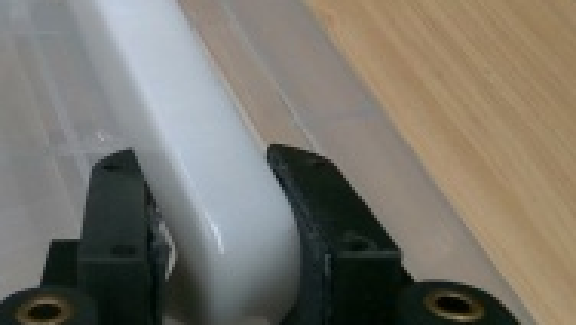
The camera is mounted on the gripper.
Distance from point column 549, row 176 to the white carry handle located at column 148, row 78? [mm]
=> About 353 mm.
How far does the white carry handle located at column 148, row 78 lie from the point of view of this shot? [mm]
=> Somewhere near 100 mm.
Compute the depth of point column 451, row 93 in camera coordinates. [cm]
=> About 43.5 cm.
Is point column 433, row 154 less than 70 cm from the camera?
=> Yes
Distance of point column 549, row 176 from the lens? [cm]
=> Close to 41.1 cm.
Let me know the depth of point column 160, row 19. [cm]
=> Maybe 11.4 cm.
